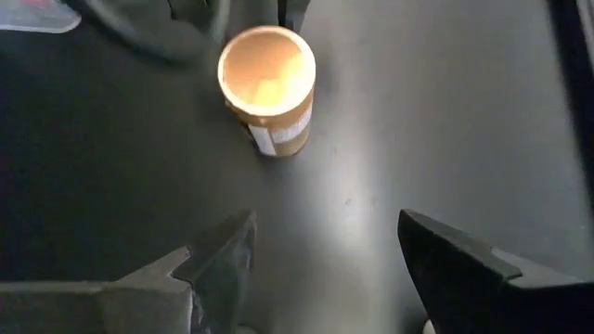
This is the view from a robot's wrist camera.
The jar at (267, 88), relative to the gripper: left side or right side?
Left
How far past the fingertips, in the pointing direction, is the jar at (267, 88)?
9.7 centimetres
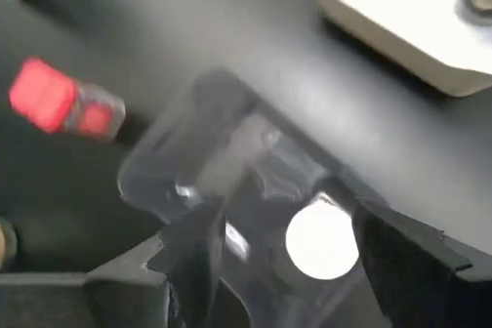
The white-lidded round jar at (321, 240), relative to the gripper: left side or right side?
Right
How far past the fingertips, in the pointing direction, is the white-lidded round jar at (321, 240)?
6.1 centimetres
